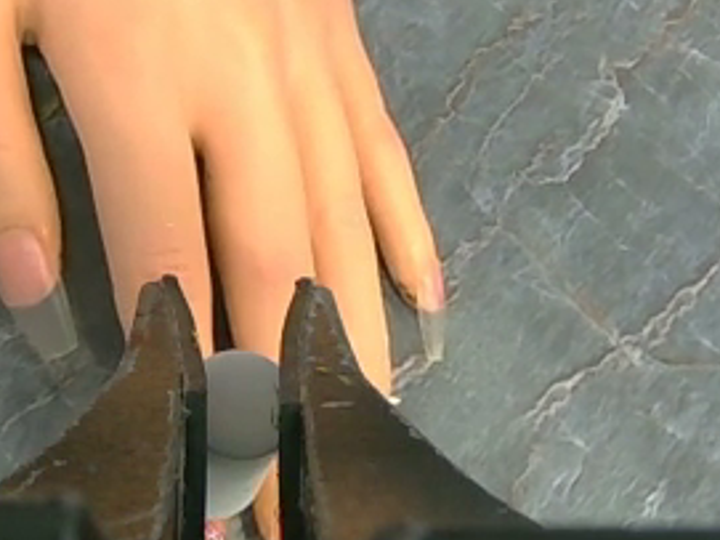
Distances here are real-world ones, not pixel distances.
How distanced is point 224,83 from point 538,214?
0.084 m

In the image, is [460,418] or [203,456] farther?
[460,418]

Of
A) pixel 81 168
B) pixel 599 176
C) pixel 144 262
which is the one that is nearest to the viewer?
pixel 144 262

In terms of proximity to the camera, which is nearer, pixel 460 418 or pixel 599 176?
pixel 460 418

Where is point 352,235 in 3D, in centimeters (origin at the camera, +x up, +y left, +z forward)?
(0.7, 0.2, 19.9)

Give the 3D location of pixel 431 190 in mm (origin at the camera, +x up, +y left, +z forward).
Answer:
(18, -15, 227)

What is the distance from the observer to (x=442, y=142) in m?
0.232

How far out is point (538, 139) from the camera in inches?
9.53

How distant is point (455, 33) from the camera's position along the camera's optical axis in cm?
24.4

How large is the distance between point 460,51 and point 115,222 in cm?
10.2

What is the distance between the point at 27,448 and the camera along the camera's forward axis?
0.181 metres

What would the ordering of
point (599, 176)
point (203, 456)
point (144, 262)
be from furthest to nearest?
point (599, 176) > point (144, 262) > point (203, 456)

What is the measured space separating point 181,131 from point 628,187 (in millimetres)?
114

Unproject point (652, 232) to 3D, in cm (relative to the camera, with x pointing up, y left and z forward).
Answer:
(0.9, -6.6, 24.5)

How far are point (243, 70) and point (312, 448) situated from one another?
0.351ft

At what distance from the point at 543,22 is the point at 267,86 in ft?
0.311

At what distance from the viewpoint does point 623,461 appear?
0.730 ft

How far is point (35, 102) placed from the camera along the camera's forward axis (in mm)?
198

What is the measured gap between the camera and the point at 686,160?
0.256m

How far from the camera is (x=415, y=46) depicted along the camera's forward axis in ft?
0.783

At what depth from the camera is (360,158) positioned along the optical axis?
0.207m

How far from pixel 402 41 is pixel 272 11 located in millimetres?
53
